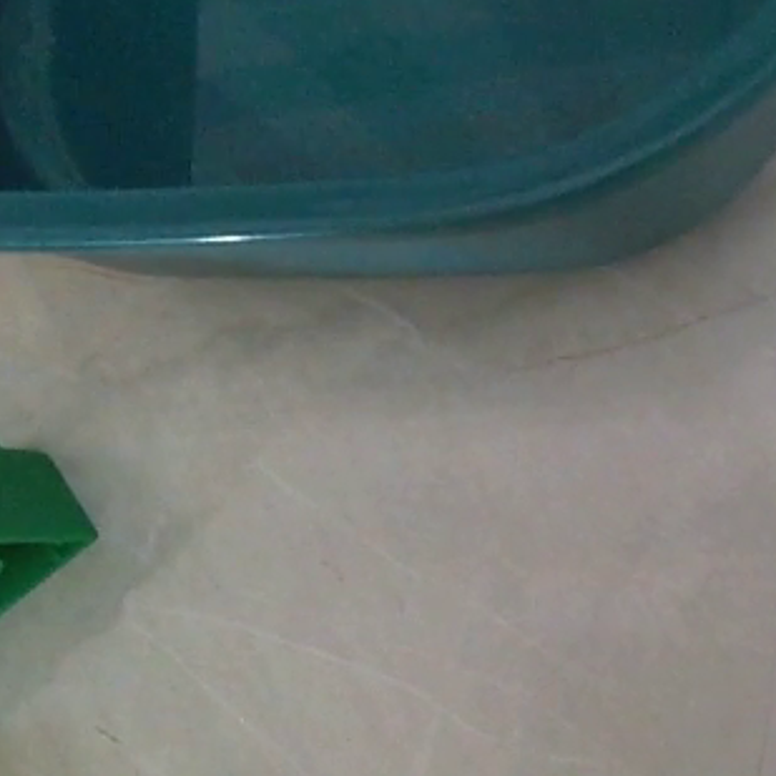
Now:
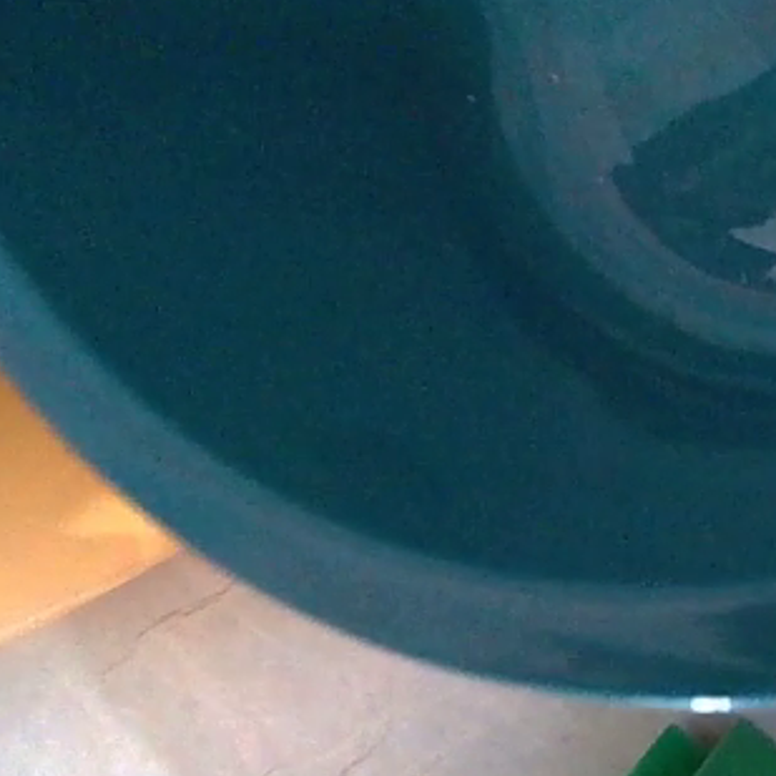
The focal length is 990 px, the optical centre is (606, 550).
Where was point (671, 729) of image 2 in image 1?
out of view
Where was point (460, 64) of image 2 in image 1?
out of view
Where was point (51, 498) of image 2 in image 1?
out of view
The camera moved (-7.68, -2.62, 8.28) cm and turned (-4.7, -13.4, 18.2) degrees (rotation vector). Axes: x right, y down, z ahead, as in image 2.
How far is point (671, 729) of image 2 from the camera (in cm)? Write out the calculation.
Same point in image 1: out of view, so can't triangulate
Depth ≈ 10.9 cm
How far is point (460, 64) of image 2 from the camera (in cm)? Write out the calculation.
Same point in image 1: out of view, so can't triangulate
Depth ≈ 10.0 cm
